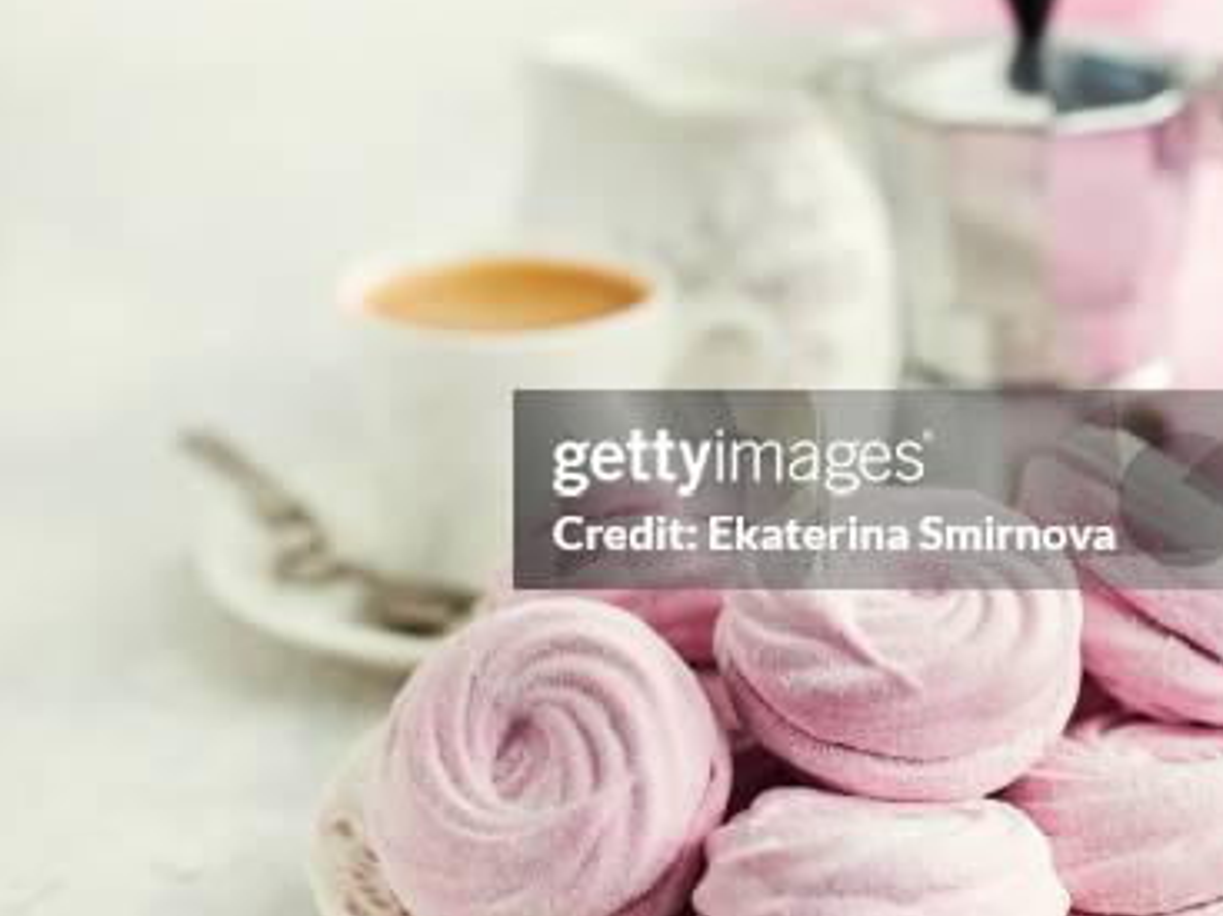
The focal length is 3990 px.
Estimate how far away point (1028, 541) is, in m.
0.648
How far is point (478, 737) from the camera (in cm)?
64.0
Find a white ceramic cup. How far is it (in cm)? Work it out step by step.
Position in the image: (474, 401)
Edge pixels: (324, 514), (754, 301)
Apparent size = √((754 - 324)² + (514 - 301)²) = 480 px
Real size ≈ 9.8 cm
Distance = focal length × real size / apparent size = 3990 × 9.8 / 480 = 81.5 cm
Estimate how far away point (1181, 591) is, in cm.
65.7
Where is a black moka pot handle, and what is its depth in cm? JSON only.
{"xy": [1028, 21], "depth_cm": 86.8}
